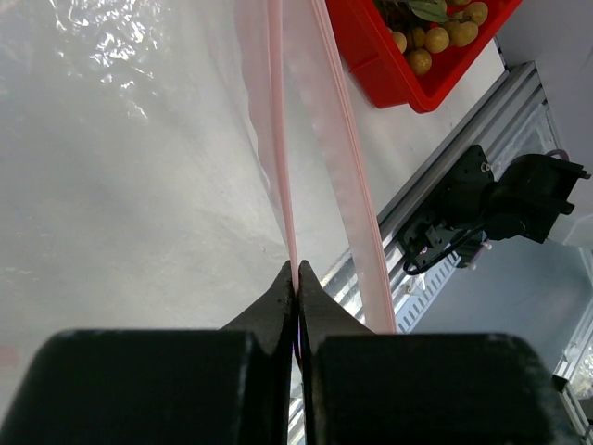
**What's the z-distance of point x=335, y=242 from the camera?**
0.407 meters

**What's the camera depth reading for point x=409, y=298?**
0.468 meters

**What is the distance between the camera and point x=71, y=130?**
0.271 meters

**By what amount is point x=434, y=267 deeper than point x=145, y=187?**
0.192 meters

